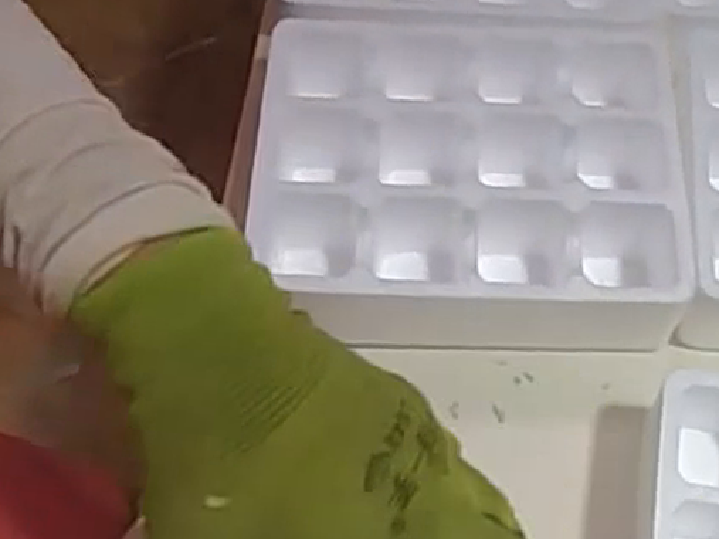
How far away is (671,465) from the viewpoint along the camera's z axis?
48.4 centimetres

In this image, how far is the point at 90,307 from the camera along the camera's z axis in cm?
28.5

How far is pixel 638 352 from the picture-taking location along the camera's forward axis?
579 mm

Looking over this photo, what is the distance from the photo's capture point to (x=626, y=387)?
577 millimetres

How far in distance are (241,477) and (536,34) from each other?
1.371ft

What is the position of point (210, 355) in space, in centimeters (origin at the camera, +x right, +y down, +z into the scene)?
(-3.9, 2.2, 27.8)

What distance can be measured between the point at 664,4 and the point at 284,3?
0.783 ft

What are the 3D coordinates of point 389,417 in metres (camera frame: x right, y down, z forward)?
(0.010, 0.043, 0.302)

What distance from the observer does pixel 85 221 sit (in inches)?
11.36

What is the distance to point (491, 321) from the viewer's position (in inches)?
23.19

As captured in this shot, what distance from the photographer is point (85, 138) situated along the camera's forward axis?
30.7cm

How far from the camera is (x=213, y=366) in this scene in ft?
0.909

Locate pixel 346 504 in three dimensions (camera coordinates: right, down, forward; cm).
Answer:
(-0.2, 6.3, 28.0)

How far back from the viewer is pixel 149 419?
0.274m
